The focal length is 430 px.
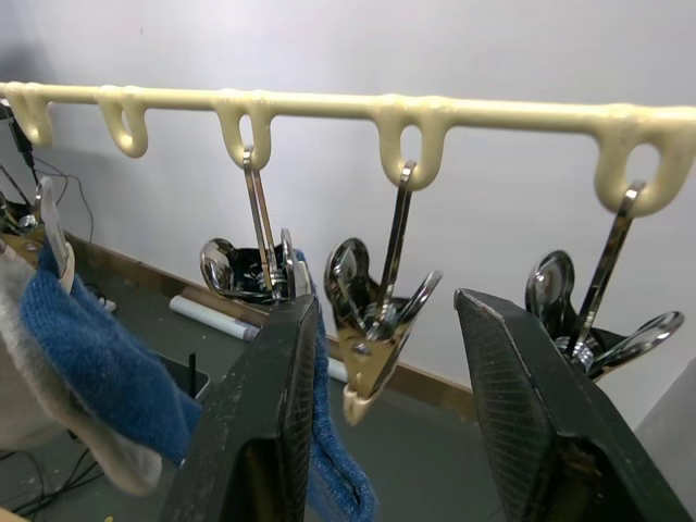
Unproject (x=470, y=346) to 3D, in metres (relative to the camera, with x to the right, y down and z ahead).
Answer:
(0.028, 0.021, 0.099)

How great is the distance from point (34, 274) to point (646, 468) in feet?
0.69

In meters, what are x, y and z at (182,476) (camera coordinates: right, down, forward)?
(-0.022, 0.030, 0.056)

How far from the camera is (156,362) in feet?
0.69

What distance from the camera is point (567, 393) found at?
64mm

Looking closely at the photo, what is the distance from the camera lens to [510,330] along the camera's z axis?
3.04 inches

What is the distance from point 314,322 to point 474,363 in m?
0.04

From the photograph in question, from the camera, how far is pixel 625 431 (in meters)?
0.06

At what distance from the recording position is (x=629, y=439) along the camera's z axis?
0.06 meters

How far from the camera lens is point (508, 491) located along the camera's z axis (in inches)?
2.88

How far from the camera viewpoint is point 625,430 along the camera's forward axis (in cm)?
6.1

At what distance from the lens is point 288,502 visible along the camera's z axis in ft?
0.21

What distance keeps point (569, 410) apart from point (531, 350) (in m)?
0.01
